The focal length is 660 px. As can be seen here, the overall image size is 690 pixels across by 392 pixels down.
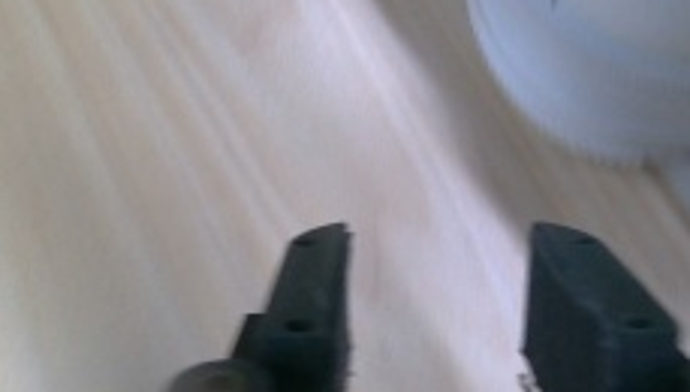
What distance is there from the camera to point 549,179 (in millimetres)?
175

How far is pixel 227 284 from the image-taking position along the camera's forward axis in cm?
17.6

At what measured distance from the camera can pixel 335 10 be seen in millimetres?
198

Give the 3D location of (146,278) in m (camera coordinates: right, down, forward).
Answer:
(-0.053, 0.022, 0.179)

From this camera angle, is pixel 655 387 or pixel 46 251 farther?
pixel 46 251

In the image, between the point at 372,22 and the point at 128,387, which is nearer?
the point at 128,387

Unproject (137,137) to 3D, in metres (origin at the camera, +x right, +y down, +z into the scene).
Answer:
(-0.059, -0.017, 0.192)

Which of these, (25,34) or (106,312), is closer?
(106,312)

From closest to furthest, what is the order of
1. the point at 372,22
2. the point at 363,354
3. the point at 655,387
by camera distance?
the point at 655,387, the point at 363,354, the point at 372,22

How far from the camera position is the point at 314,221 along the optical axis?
0.18 m

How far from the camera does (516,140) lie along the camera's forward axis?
0.18 meters

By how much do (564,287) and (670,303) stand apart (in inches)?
3.65

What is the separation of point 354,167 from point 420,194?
0.02 metres

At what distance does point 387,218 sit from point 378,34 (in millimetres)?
56

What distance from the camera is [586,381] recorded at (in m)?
0.08

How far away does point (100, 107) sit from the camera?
7.72 inches

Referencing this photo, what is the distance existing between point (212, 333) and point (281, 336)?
101 millimetres

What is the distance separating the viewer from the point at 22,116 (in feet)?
0.65

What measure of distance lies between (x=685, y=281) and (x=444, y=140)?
0.07 meters

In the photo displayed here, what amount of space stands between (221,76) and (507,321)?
0.11 meters

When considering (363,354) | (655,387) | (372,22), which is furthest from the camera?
(372,22)

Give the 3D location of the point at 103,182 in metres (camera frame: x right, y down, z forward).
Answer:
(-0.067, -0.004, 0.189)

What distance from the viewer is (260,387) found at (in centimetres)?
7.3
